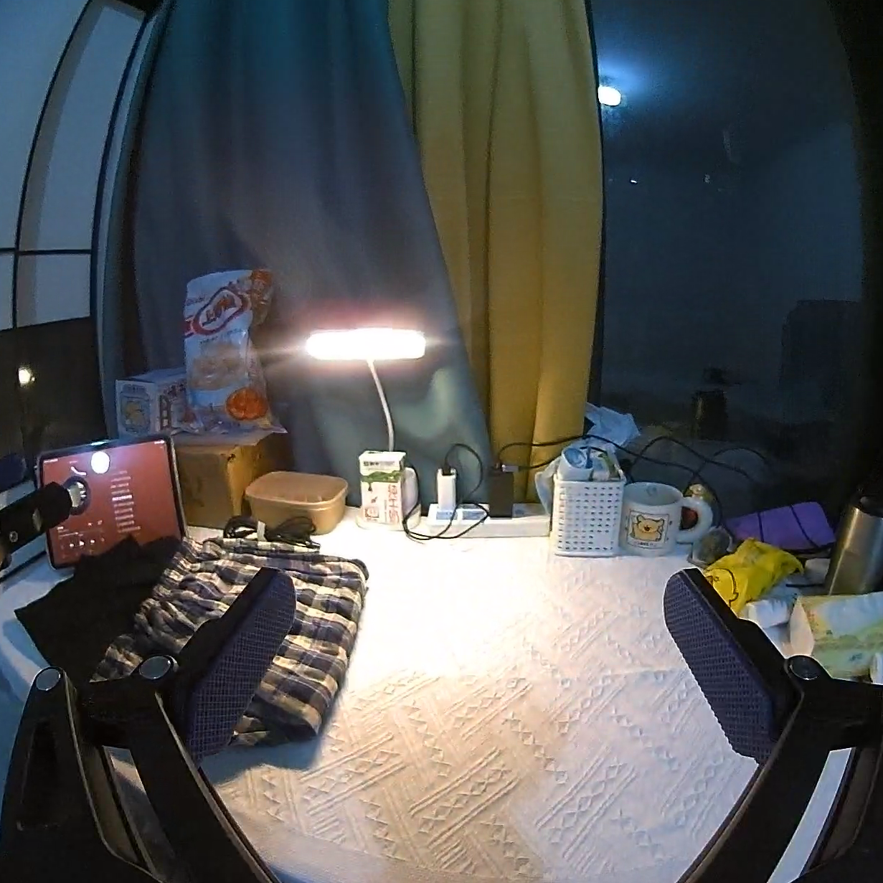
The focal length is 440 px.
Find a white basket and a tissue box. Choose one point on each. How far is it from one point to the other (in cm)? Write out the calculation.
White basket: pixel (585, 510), depth ≈ 58.9 cm
Tissue box: pixel (151, 399), depth ≈ 58.6 cm
Offset across the image ≈ 71.4 cm
Depth offset = 58.9 − 58.6 = 0.3 cm
Distance = √(offset across the image² + depth offset²) = √(71.4² + 0.3²) = 71.4 cm
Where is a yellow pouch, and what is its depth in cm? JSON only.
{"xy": [753, 568], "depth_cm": 43.4}
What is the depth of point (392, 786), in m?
0.26
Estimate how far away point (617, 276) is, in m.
0.66
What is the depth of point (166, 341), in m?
0.68
